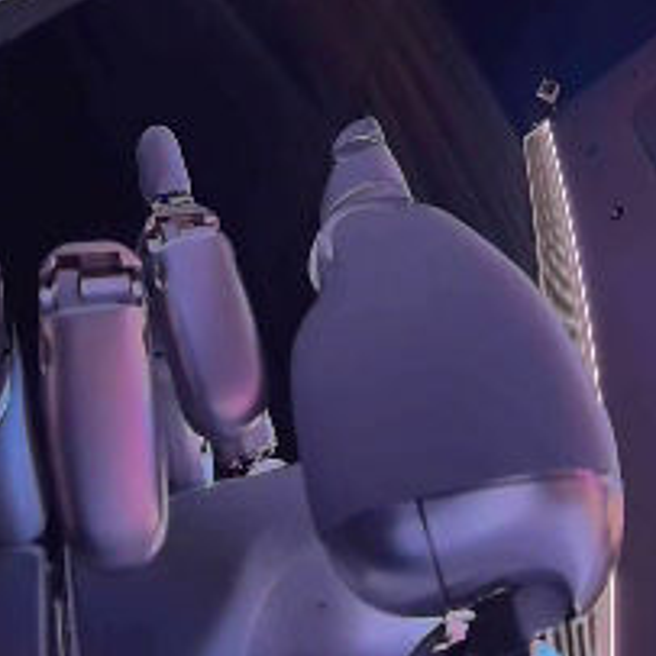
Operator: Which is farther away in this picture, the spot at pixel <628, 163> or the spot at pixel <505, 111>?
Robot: The spot at pixel <505, 111>.
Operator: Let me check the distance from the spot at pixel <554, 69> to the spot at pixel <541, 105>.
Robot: 0.7 feet.
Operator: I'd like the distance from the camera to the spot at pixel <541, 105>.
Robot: 8.5 feet.
